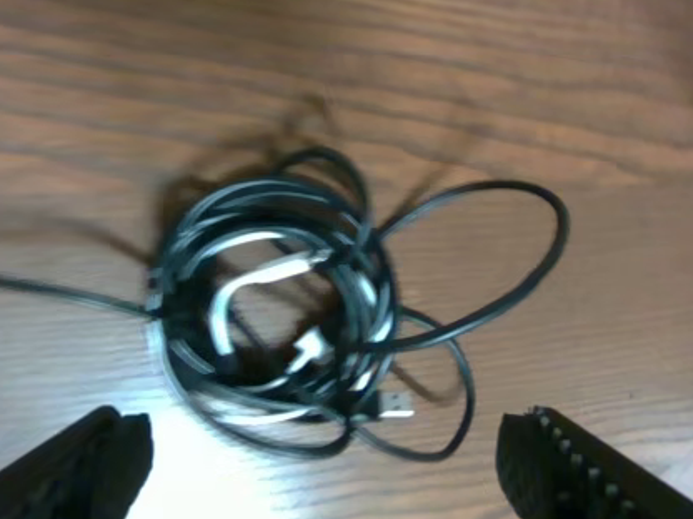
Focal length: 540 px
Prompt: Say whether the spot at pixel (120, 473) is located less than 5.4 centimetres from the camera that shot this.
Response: nope

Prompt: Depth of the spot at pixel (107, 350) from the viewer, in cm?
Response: 22.6 centimetres

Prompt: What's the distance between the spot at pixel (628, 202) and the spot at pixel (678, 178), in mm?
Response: 41 millimetres

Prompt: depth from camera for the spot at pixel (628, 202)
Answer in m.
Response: 0.320 metres

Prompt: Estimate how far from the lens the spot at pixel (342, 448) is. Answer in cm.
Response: 26.9 centimetres

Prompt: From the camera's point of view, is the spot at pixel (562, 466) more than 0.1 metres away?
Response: nope

